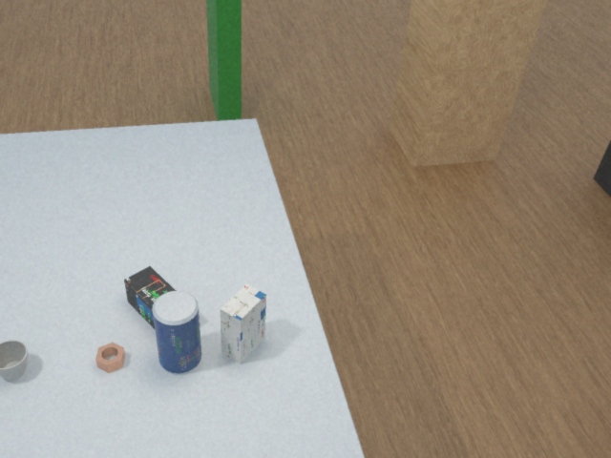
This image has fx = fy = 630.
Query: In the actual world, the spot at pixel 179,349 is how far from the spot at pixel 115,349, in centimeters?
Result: 11.7 centimeters
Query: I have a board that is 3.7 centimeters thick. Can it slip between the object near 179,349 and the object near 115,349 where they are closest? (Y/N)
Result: Y
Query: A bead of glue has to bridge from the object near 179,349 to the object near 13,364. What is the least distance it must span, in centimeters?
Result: 18.7 centimeters
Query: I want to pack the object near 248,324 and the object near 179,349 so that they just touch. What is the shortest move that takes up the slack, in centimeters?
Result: 3.1 centimeters
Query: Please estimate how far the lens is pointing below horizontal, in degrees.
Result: 41°
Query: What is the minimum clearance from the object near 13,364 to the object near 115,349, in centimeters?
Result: 9.6 centimeters
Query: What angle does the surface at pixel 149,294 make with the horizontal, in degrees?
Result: 0°
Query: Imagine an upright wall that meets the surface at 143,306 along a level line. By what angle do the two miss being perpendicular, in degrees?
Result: 89°
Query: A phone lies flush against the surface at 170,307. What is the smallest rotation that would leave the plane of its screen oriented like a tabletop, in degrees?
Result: 0°
